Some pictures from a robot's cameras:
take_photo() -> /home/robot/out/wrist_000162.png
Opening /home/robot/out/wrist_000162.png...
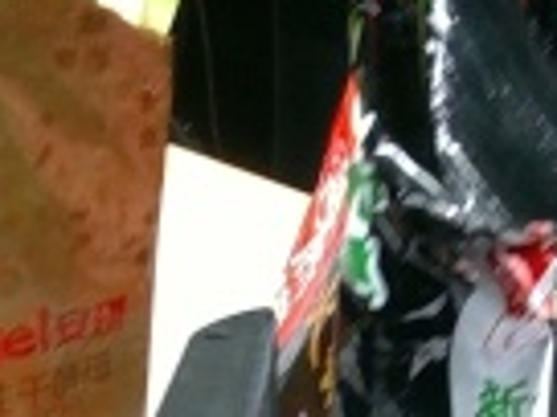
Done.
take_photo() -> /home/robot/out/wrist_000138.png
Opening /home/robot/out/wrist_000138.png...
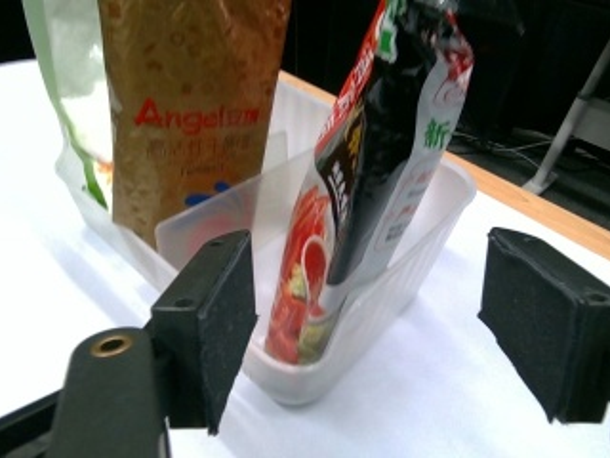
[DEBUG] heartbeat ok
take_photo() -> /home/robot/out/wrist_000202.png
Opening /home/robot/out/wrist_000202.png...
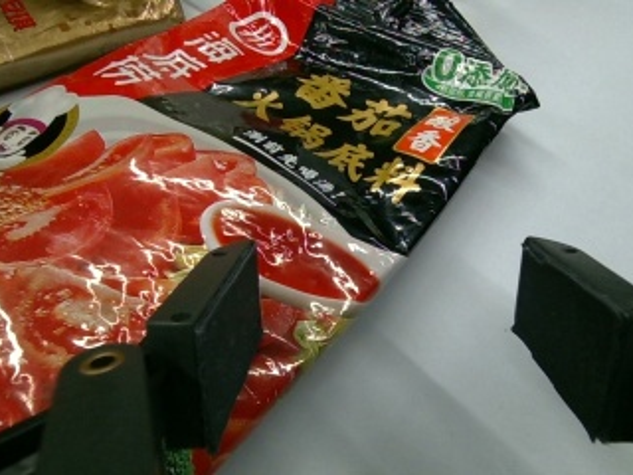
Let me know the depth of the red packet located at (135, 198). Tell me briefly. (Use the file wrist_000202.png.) Its depth is about 0.119 m.
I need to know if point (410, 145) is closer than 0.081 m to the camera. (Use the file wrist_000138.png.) No.
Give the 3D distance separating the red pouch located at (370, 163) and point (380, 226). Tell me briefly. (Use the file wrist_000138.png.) About 0.027 m, straight-line.
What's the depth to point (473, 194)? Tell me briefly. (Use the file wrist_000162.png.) That's 0.076 m.
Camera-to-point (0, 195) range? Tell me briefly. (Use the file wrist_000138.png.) Maybe 0.320 m.
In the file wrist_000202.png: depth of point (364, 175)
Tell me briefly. About 0.144 m from the camera.
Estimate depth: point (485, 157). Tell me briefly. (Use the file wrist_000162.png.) Looks like 0.077 m.
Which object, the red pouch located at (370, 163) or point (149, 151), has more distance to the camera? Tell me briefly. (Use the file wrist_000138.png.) The more distant is point (149, 151).
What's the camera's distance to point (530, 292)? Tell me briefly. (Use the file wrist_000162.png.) Roughly 0.084 m.
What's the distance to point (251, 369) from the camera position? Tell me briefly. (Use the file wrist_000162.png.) Roughly 0.087 m from the viewpoint.
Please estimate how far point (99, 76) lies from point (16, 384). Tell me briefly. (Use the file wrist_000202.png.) roughly 0.106 m
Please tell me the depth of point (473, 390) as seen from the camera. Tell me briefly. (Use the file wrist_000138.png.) 0.227 m.
